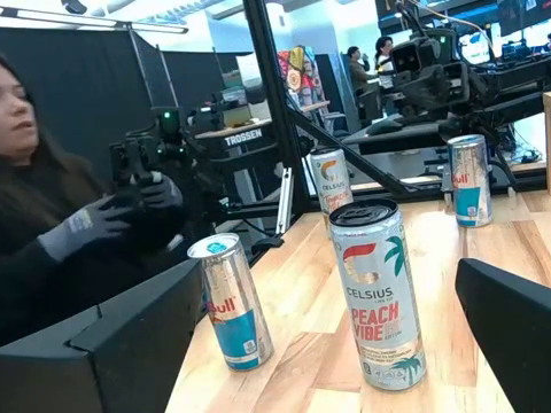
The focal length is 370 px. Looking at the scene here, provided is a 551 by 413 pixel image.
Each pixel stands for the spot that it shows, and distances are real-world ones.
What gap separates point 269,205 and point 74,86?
188.2cm

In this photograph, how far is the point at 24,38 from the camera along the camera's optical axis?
2.03 metres

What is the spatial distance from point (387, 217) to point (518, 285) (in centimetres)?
19.0

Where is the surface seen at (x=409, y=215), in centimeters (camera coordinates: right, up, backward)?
(24.6, -1.6, -67.1)

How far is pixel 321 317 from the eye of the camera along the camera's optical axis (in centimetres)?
44.2

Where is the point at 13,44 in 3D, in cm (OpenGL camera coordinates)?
(-133.6, 83.0, -197.7)

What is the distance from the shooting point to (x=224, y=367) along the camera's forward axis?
15.79 inches

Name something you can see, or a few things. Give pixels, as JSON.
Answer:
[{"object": "grey glove", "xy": [78, 233]}]

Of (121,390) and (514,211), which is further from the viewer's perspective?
(514,211)

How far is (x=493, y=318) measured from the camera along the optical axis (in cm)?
8.7

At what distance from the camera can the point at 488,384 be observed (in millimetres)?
288

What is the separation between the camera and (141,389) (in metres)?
0.08

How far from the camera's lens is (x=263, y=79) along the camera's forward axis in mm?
760

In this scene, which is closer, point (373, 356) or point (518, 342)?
point (518, 342)

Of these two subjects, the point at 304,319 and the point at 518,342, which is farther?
the point at 304,319

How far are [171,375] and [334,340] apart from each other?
1.095 ft

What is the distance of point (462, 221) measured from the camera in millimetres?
565

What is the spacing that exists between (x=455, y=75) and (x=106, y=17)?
473.9 centimetres
